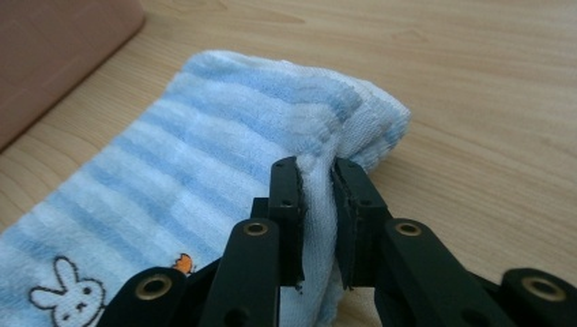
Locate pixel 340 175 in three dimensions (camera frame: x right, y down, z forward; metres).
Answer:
(0.016, 0.004, 0.088)

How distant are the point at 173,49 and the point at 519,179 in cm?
22.4

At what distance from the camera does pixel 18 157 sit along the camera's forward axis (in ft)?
0.608

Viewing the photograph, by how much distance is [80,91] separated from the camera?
21.1 cm

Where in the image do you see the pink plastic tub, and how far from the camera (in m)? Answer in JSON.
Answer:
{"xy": [60, 56], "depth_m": 0.197}

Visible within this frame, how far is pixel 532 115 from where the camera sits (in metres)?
0.139

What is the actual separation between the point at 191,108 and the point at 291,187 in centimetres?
8.3

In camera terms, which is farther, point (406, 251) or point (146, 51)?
point (146, 51)

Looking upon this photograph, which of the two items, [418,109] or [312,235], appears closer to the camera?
[312,235]

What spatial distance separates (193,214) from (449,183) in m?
0.106

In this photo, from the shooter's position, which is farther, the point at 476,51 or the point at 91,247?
the point at 476,51

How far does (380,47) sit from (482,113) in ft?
0.235

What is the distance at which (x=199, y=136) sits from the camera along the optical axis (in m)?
0.126

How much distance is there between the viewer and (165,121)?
141 mm

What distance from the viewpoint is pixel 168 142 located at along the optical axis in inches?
5.07

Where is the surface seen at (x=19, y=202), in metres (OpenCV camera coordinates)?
(-0.150, 0.022, 0.165)

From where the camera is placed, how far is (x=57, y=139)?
0.616 feet

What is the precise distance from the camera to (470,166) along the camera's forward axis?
13.0 cm
